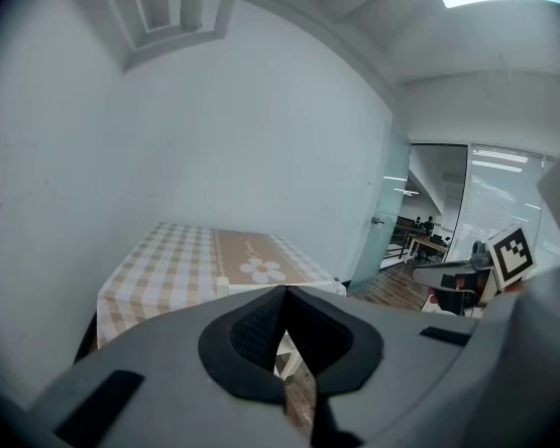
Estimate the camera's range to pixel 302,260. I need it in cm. 77.1
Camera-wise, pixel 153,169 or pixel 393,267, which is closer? pixel 153,169
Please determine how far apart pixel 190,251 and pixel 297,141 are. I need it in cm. 93.0
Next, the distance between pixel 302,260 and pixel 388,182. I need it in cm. 160.8
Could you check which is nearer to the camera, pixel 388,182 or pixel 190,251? pixel 190,251
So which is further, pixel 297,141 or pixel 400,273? pixel 400,273
